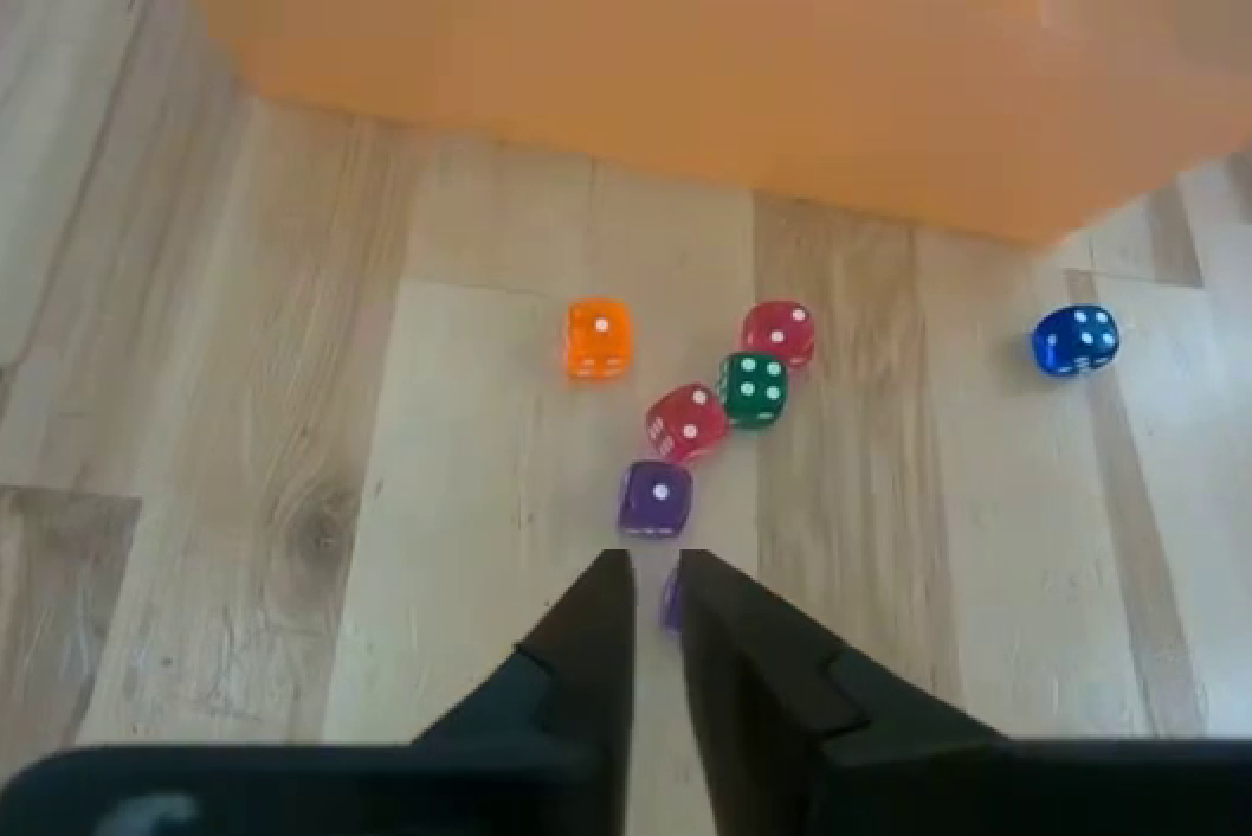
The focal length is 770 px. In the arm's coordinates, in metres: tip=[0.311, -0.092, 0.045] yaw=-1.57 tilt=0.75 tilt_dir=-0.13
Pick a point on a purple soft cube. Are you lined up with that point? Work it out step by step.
Purple soft cube: at (659, 481)
Where the gripper would land, going straight down: (607, 628)
Offset right in the picture ≈ 0.009 m
Offset up in the picture ≈ 0.029 m
Picture right, in the arm's axes = (cos(yaw), sin(yaw)) = (cos(-1.57), sin(-1.57)) = (0.001, -1.000)
Picture up, in the arm's axes = (-sin(yaw), cos(yaw)) = (1.000, 0.001)
Move = offset right × picture right + offset up × picture up = 0.009 × (0.001, -1.000) + 0.029 × (1.000, 0.001) = (0.029, -0.009) m
Goal = tip + move = (0.311, -0.092) + (0.029, -0.009) = (0.340, -0.101) m
Distance to move = √(0.029² + (-0.009)²) = 0.030 m
Lined up (within 0.02 m)? 0.030 ≥ 0.02, so no
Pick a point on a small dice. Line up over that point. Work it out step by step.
Small dice: at (1073, 342)
Where the gripper would land, going straight down: (607, 628)
Offset right in the picture ≈ 0.116 m
Offset up in the picture ≈ 0.070 m
Picture right, in the arm's axes = (cos(yaw), sin(yaw)) = (cos(-1.57), sin(-1.57)) = (0.001, -1.000)
Picture up, in the arm's axes = (-sin(yaw), cos(yaw)) = (1.000, 0.001)
Move = offset right × picture right + offset up × picture up = 0.116 × (0.001, -1.000) + 0.070 × (1.000, 0.001) = (0.070, -0.116) m
Goal = tip + move = (0.311, -0.092) + (0.070, -0.116) = (0.381, -0.208) m
Distance to move = √(0.070² + (-0.116)²) = 0.135 m
Lined up before moving (within 0.02 m)? 0.135 ≥ 0.02, so no
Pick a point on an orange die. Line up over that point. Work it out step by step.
Orange die: at (599, 335)
Where the gripper would land, going straight down: (607, 628)
Offset right in the picture ≈ -0.004 m
Offset up in the picture ≈ 0.062 m
Picture right, in the arm's axes = (cos(yaw), sin(yaw)) = (cos(-1.57), sin(-1.57)) = (0.001, -1.000)
Picture up, in the arm's axes = (-sin(yaw), cos(yaw)) = (1.000, 0.001)
Move = offset right × picture right + offset up × picture up = -0.004 × (0.001, -1.000) + 0.062 × (1.000, 0.001) = (0.062, 0.004) m
Goal = tip + move = (0.311, -0.092) + (0.062, 0.004) = (0.373, -0.088) m
Distance to move = √(0.062² + 0.004²) = 0.062 m
Lined up before moving (within 0.02 m)? 0.062 ≥ 0.02, so no
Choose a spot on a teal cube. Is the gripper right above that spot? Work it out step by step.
Teal cube: at (753, 375)
Where the gripper would land, going straight down: (607, 628)
Offset right in the picture ≈ 0.031 m
Offset up in the picture ≈ 0.054 m
Picture right, in the arm's axes = (cos(yaw), sin(yaw)) = (cos(-1.57), sin(-1.57)) = (0.001, -1.000)
Picture up, in the arm's axes = (-sin(yaw), cos(yaw)) = (1.000, 0.001)
Move = offset right × picture right + offset up × picture up = 0.031 × (0.001, -1.000) + 0.054 × (1.000, 0.001) = (0.054, -0.031) m
Goal = tip + move = (0.311, -0.092) + (0.054, -0.031) = (0.365, -0.123) m
Distance to move = √(0.054² + (-0.031)²) = 0.062 m
Lined up (within 0.02 m)? 0.062 ≥ 0.02, so no
